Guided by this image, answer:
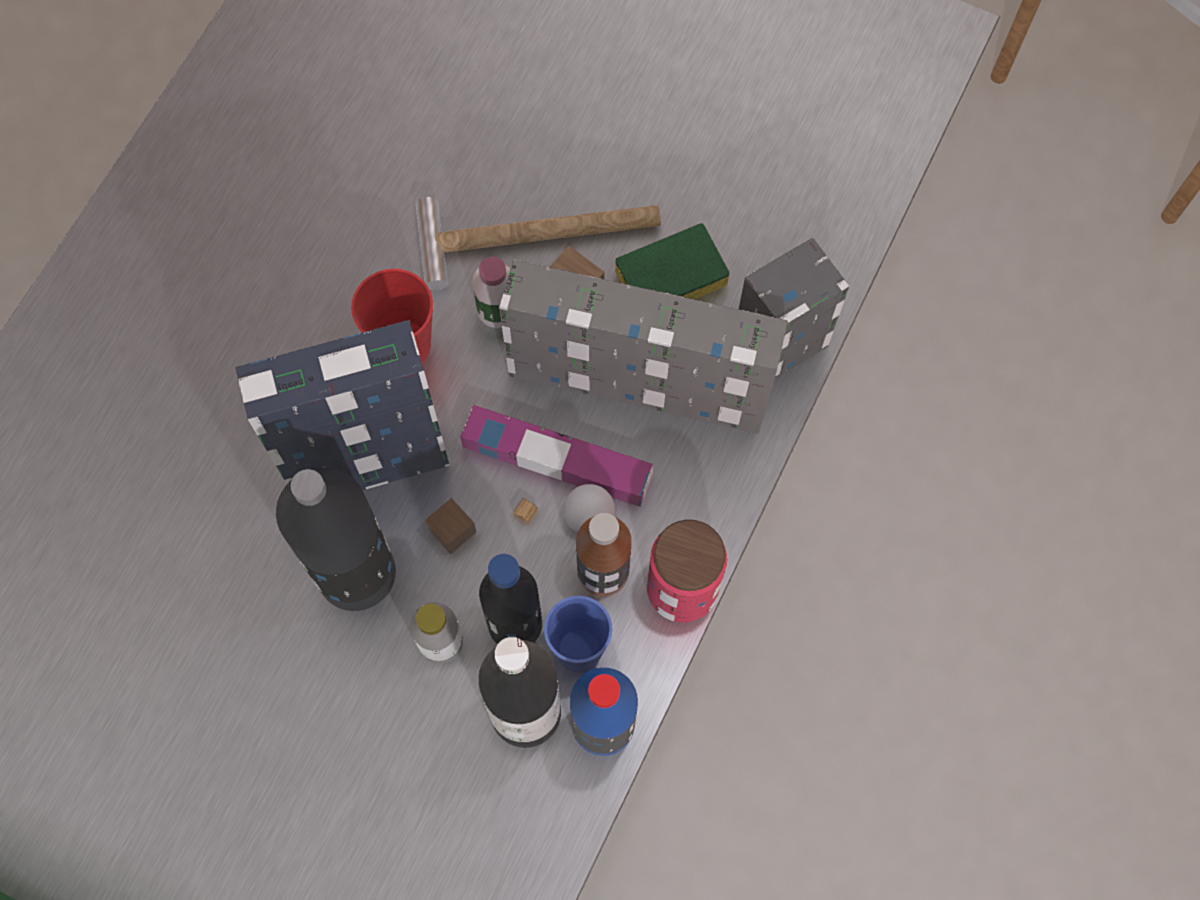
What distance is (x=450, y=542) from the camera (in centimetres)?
169.7

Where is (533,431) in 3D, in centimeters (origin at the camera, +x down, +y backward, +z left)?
(-2.1, -174.2, 7.4)

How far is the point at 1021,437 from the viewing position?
8.174 feet

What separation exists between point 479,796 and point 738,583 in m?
0.854

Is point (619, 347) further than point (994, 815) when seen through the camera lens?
No

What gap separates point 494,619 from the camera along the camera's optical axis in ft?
5.157

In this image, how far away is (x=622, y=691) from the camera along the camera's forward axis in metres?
1.516

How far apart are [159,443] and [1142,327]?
1.609 meters

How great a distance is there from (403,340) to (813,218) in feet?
1.973

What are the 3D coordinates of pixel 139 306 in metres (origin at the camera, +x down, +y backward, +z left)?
(-0.169, -1.831, 0.542)

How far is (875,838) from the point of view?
7.489 ft

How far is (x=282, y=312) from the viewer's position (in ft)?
6.001

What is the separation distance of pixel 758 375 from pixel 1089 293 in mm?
1164

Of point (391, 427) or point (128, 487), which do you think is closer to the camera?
point (391, 427)

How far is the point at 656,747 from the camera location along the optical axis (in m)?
2.326

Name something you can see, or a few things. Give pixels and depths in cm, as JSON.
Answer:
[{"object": "bottle", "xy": [603, 554], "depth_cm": 158.9}, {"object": "hammer", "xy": [514, 233], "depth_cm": 183.8}]

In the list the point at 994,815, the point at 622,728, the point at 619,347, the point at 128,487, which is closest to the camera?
the point at 622,728

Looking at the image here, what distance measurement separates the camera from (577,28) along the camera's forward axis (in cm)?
196.0
